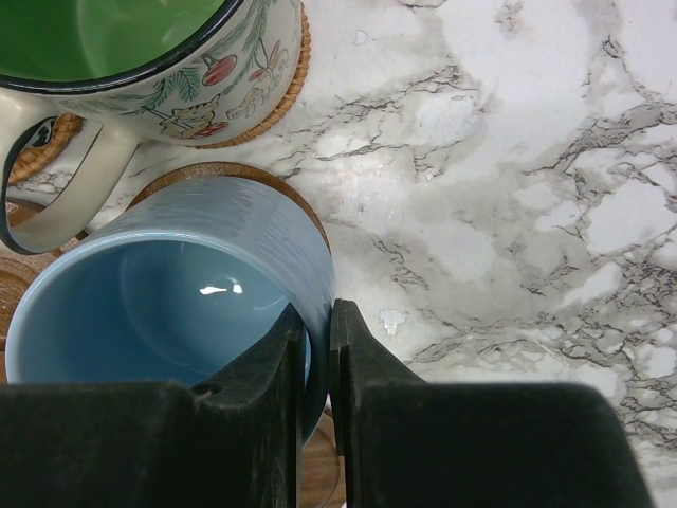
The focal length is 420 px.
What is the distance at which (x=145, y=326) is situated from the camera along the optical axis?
0.173m

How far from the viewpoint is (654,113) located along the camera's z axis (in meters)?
0.230

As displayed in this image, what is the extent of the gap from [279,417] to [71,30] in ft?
0.618

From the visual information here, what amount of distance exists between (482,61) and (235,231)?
17.0cm

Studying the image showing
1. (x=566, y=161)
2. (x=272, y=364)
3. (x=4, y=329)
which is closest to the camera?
(x=272, y=364)

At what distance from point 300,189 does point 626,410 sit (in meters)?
0.247

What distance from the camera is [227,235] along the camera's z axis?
11.3cm

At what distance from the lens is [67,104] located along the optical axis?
10.0 centimetres

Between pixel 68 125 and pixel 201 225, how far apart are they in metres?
0.129

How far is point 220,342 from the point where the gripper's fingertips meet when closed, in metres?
0.062

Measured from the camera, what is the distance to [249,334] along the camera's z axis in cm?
18.5

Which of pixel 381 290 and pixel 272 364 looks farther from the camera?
pixel 381 290

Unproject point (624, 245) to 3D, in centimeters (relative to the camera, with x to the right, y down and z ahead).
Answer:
(16.7, -0.6, 24.3)

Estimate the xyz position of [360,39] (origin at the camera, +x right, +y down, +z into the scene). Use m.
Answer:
(0.010, -0.108, 0.206)

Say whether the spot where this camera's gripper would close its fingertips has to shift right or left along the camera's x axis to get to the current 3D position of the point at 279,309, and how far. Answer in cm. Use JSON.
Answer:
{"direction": "left", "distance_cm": 2.1}

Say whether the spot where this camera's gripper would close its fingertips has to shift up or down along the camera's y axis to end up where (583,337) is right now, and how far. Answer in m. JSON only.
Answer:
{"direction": "down", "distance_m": 0.031}

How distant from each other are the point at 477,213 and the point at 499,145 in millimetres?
38

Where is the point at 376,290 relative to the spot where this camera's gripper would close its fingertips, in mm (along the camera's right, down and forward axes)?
(26, 1, 80)

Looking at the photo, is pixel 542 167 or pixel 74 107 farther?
pixel 542 167

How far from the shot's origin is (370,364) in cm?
8.7

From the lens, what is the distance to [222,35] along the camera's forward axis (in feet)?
0.308

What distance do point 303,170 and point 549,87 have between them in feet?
0.458

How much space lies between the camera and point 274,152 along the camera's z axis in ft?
0.691

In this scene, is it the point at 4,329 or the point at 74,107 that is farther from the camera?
the point at 4,329

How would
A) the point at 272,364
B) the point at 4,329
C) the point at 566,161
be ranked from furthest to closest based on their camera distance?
the point at 566,161
the point at 4,329
the point at 272,364

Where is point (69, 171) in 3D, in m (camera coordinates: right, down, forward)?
(-0.132, -0.041, 0.201)

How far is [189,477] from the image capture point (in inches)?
1.62
